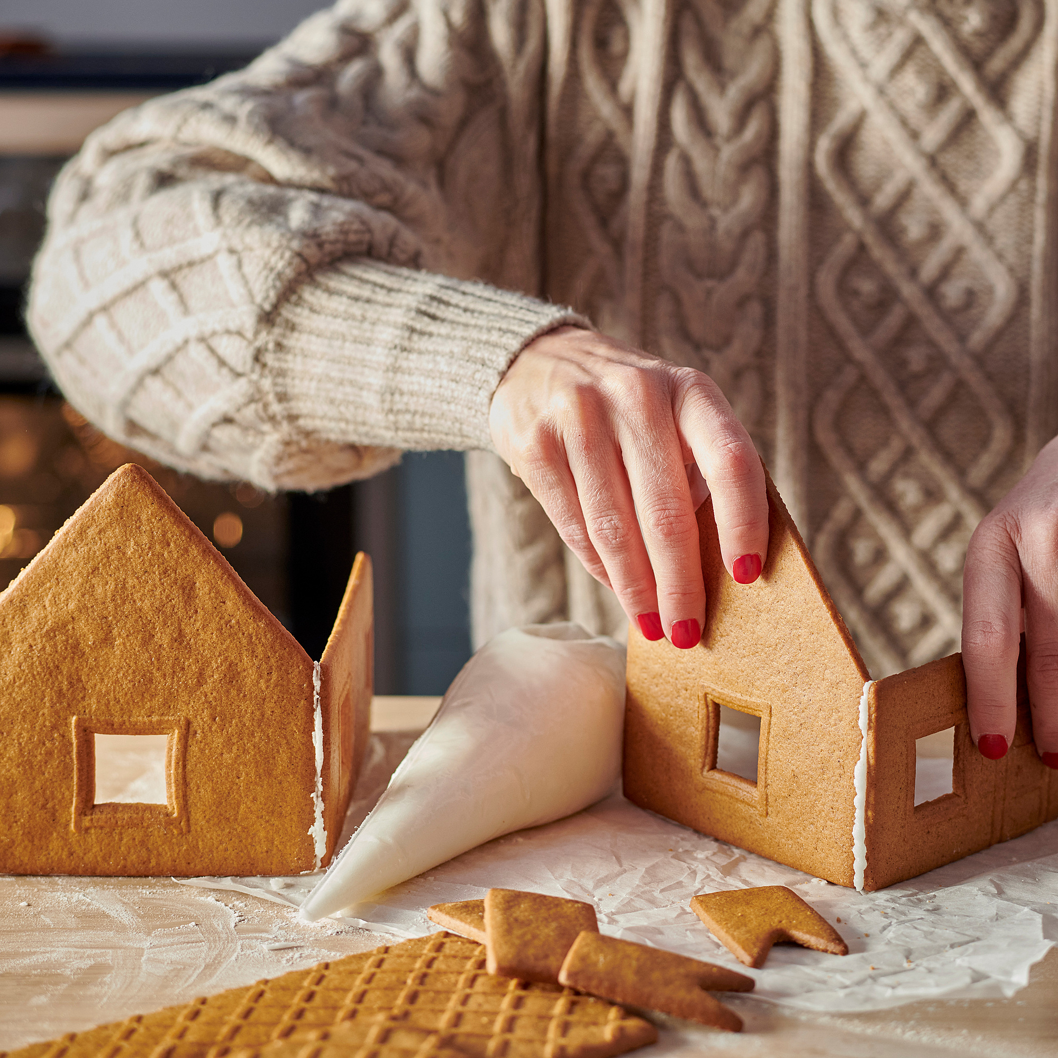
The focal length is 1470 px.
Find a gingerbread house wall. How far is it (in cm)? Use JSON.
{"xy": [764, 680], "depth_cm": 64.6}
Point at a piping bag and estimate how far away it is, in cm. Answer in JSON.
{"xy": [491, 758], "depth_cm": 67.4}
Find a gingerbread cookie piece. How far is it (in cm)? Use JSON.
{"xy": [651, 979], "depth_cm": 54.8}
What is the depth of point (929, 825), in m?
0.645
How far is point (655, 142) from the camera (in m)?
0.981
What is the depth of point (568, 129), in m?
1.006
